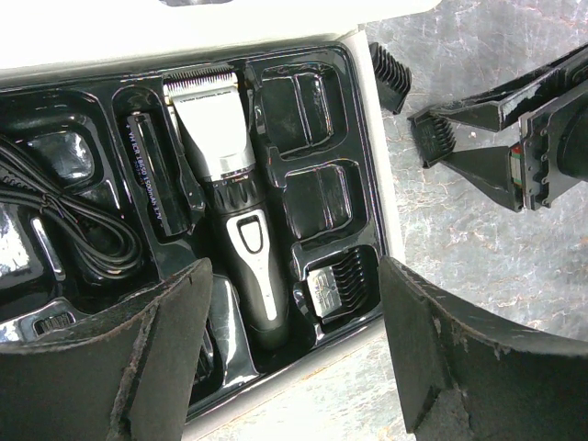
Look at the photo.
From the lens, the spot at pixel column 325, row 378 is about 31.9 centimetres away.
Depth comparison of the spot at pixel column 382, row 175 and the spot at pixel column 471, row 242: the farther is the spot at pixel column 471, row 242.
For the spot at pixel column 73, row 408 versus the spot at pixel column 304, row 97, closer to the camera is the spot at pixel column 73, row 408.
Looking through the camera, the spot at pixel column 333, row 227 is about 24.5 centimetres away.
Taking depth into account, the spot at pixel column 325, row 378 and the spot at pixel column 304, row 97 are 23.7 centimetres apart.
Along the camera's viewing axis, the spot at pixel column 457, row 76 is 34.2 centimetres out.
